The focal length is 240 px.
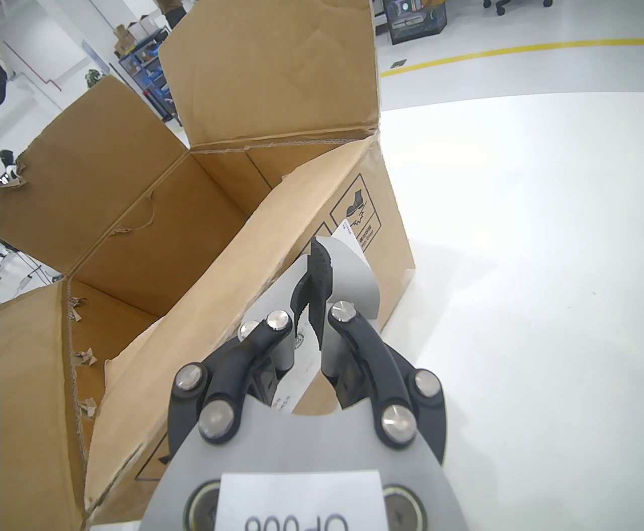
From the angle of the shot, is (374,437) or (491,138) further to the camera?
(491,138)

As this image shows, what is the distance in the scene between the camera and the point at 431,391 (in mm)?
65

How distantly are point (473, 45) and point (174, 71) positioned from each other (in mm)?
2402

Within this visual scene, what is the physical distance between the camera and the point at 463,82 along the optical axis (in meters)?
1.427

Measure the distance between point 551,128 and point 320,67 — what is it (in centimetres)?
31.6

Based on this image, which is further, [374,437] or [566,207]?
[566,207]

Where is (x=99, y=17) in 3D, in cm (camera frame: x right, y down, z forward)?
(-386.4, -452.6, 391.4)

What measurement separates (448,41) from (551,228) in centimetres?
257.5

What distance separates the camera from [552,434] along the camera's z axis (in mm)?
141

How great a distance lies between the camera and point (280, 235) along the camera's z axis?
0.441ft

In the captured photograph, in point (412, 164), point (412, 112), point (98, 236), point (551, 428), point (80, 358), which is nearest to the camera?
point (551, 428)

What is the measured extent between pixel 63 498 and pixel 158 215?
0.972 ft

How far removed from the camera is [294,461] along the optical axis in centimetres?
5.1

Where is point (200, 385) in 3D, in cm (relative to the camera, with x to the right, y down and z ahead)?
(-3.0, 3.5, 6.7)

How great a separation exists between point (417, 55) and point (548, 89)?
1221mm

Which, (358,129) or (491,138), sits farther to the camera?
(491,138)

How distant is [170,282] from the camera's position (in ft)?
1.174

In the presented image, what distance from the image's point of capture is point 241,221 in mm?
406

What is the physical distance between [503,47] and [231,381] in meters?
2.462

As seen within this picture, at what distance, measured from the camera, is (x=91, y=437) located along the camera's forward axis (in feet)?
0.425

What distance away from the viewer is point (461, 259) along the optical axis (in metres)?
0.234

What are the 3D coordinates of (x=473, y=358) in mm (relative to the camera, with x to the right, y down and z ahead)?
(133, 80, 186)

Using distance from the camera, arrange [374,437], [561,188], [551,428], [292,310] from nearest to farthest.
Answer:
1. [374,437]
2. [292,310]
3. [551,428]
4. [561,188]
